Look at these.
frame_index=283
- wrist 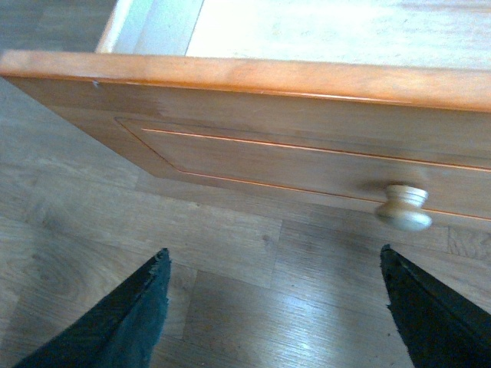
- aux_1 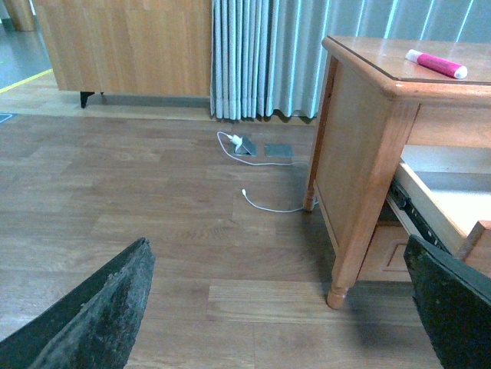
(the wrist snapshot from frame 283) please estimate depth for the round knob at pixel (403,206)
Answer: 14.3 centimeters
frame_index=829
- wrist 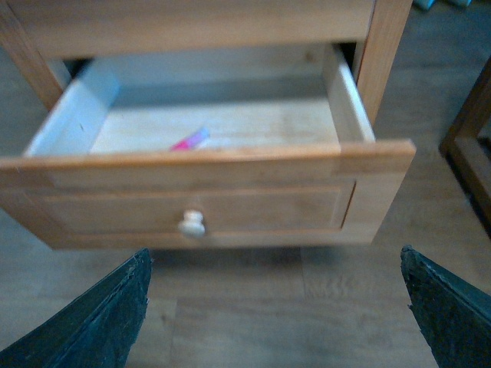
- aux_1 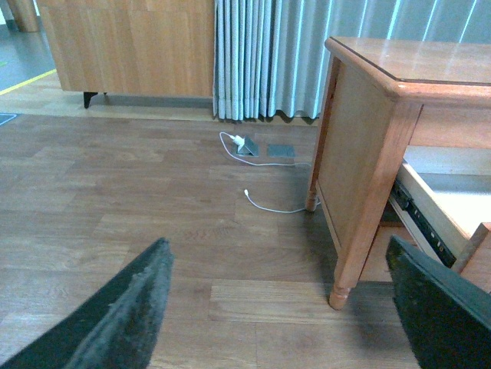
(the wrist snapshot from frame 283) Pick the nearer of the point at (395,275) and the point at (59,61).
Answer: the point at (395,275)
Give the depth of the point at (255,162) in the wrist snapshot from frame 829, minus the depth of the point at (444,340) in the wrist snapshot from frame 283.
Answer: 17.6 centimeters
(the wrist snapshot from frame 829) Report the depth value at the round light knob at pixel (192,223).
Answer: 30.4 centimeters
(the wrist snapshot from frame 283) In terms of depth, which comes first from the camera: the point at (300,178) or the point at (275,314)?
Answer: the point at (300,178)
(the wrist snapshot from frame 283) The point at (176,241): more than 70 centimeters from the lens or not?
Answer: no
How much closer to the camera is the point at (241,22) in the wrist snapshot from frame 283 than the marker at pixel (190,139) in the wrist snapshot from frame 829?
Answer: 13.0 centimeters
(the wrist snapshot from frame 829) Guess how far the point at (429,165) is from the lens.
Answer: 71.4 centimeters
